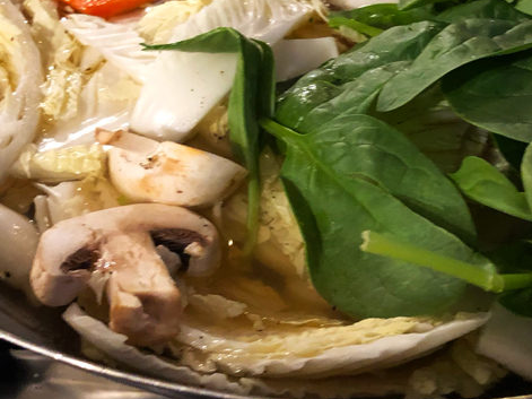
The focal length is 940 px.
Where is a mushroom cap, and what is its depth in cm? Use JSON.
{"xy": [128, 265], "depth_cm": 24.7}
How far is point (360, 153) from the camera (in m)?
0.239
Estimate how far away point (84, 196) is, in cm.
28.2
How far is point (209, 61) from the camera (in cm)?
27.8
